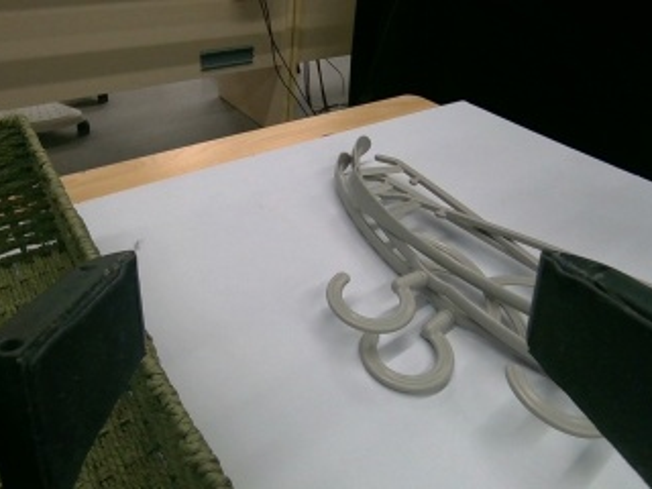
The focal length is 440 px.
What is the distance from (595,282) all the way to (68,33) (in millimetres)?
1445

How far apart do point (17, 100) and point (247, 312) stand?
1.248m

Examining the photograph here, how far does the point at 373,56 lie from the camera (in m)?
1.468

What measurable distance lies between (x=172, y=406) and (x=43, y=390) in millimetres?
88

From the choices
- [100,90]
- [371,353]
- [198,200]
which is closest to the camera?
[371,353]

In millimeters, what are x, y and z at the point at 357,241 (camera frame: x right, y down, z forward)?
(28, -3, 411)

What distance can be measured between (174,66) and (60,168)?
0.554 m

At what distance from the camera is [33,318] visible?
0.207ft

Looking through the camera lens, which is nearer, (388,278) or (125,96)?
(388,278)

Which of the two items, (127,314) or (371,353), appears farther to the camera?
(371,353)

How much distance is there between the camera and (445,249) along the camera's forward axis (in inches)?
16.18

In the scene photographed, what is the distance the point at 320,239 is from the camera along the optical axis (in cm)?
40.9

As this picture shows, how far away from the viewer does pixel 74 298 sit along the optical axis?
0.069 m

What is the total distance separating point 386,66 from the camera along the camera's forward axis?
1.427 metres

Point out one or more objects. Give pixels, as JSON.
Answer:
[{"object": "hangers", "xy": [428, 272]}]

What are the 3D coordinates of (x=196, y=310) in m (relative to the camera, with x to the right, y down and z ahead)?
(-0.097, 0.050, 0.325)

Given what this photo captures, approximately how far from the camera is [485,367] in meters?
0.317

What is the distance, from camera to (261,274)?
363 mm
